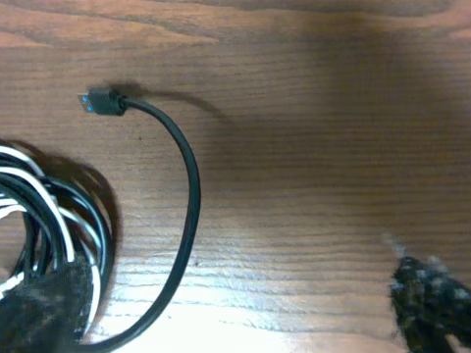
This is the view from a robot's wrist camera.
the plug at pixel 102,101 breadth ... 0.014 m
